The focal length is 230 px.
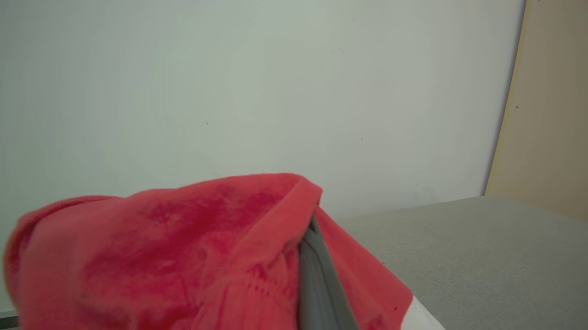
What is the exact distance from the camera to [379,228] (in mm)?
503

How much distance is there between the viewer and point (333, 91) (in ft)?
2.51

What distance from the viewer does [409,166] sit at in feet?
3.21

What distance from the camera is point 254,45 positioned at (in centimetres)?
64.7

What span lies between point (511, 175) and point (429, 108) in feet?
1.82

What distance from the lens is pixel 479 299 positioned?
310 mm

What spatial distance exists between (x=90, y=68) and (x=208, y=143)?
0.33 metres

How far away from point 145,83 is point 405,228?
0.74 m

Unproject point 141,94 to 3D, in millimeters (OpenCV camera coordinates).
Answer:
(-401, -234, 587)

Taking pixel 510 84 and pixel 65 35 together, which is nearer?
pixel 65 35

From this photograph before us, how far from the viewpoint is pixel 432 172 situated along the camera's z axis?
1.04m

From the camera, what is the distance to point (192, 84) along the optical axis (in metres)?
0.62

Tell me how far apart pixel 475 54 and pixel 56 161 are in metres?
1.53

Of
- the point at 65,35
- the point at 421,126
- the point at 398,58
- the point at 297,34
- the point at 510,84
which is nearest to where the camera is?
the point at 65,35

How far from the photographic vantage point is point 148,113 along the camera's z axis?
23.72 inches

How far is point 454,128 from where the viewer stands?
3.303 feet

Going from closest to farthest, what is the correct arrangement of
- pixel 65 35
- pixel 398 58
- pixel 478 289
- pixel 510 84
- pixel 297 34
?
pixel 478 289
pixel 65 35
pixel 297 34
pixel 398 58
pixel 510 84

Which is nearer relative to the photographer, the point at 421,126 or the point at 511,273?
the point at 511,273

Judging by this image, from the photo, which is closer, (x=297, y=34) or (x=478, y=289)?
(x=478, y=289)

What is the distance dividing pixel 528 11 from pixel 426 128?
68.2 centimetres

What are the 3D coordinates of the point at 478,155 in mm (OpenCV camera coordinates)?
(954, -140, 1130)

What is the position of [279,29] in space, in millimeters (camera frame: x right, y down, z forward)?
(-42, -453, 657)

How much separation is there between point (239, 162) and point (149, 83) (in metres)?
0.32
